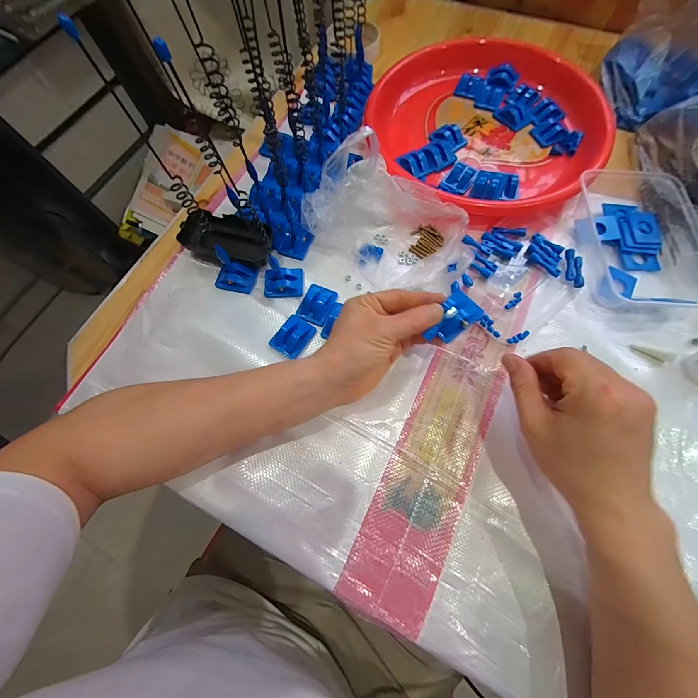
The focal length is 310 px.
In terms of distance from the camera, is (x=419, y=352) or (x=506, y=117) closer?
(x=419, y=352)

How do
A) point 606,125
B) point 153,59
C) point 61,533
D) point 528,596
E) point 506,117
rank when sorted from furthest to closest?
1. point 153,59
2. point 506,117
3. point 606,125
4. point 528,596
5. point 61,533

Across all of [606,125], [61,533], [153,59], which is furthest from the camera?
[153,59]

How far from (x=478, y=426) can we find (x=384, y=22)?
0.684m

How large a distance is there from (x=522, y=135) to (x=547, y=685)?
0.586m

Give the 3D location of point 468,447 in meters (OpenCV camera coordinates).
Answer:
(0.113, 0.093, 0.289)

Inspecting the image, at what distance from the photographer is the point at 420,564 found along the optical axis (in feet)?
0.849

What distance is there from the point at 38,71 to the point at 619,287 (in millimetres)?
1204

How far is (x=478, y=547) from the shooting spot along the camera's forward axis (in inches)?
10.41

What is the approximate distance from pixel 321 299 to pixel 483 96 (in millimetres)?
384

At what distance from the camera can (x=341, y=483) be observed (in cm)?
28.4

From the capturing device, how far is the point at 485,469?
28.2 centimetres

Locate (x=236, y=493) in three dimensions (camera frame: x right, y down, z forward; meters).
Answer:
(-0.105, 0.135, 0.286)

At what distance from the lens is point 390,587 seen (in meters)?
0.256

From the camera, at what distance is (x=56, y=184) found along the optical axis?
0.989 metres

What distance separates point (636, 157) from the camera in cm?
39.5

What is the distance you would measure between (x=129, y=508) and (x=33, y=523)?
121.4cm

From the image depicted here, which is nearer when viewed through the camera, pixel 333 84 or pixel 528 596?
pixel 528 596

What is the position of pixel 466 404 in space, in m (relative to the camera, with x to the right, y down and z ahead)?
(0.116, 0.055, 0.303)

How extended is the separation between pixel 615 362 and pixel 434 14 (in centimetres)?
64.0

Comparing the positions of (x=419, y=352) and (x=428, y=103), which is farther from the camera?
(x=428, y=103)

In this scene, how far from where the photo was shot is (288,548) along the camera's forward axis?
268 millimetres

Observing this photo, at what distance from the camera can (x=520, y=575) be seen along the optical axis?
25.6cm
